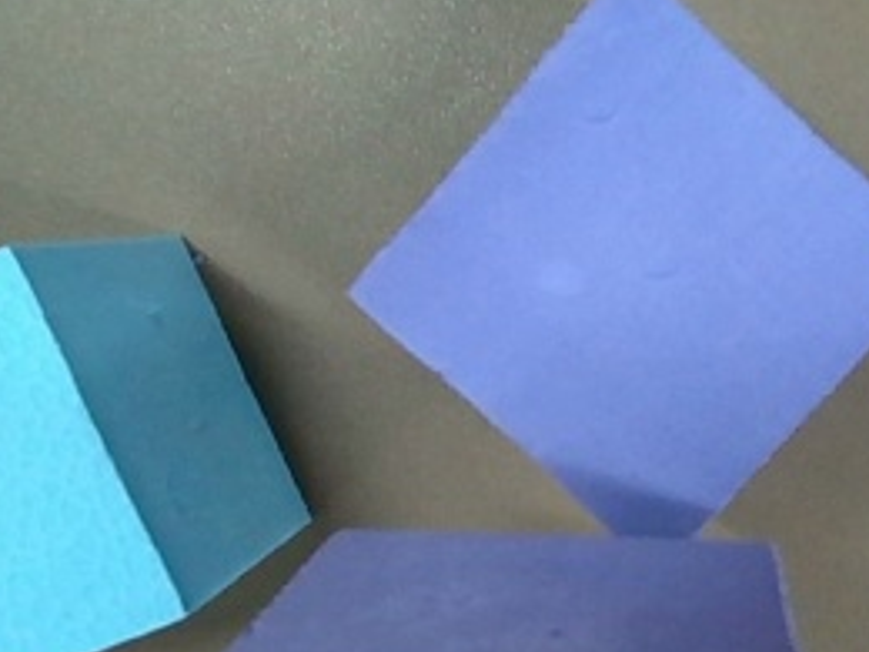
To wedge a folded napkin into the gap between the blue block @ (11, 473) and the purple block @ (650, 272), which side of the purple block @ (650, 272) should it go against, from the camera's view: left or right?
Left
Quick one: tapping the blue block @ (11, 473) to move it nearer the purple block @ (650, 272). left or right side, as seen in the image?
Left
